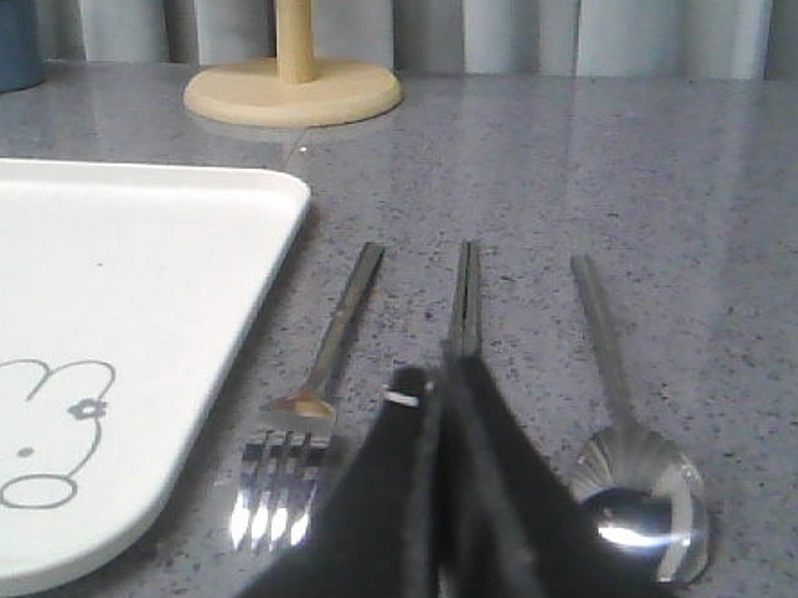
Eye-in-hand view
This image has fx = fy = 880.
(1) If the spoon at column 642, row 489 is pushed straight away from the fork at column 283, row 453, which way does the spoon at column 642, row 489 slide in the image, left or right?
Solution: right
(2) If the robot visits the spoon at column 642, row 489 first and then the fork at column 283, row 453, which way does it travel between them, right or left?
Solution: left
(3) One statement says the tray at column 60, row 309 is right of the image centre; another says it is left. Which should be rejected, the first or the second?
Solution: the first
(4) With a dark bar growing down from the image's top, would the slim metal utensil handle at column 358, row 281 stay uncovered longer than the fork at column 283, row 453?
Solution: no
